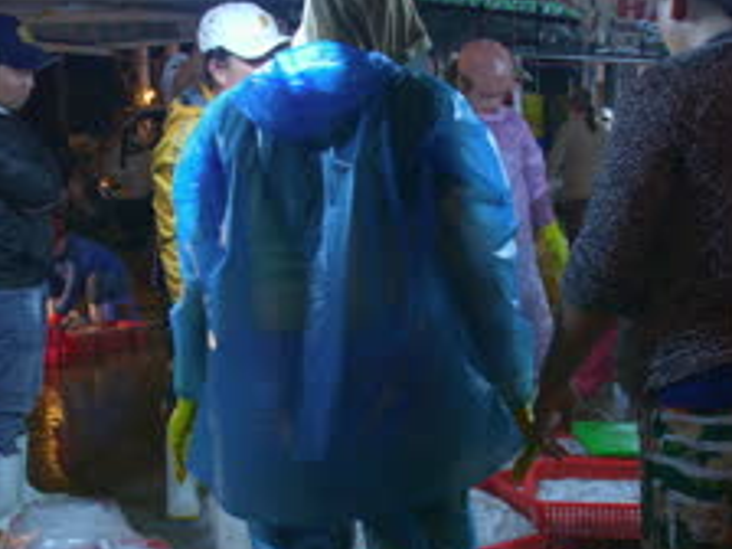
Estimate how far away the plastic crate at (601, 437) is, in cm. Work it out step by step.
Endpoints: (572, 438), (639, 438)
Real span ≈ 31.3 cm
Span in pixels = 639 - 572 = 67 px
Focal length ≈ 1110 px
Depth = focal length * real span / span in pixels = 1110 * 31.3 / 67 = 518.6 cm
